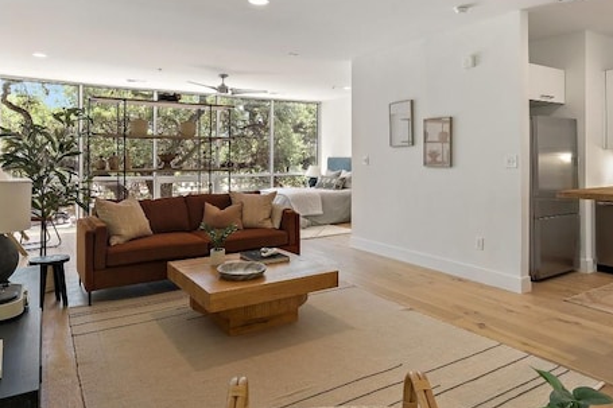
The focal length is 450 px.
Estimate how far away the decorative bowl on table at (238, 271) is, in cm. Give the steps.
Opposite edges: (217, 270), (265, 270)
True size: about 34.8 cm
Size in the image = 265 - 217 = 48 px
Distance from the camera = focal length * true size / size in the image = 450 * 34.8 / 48 = 326.2 cm
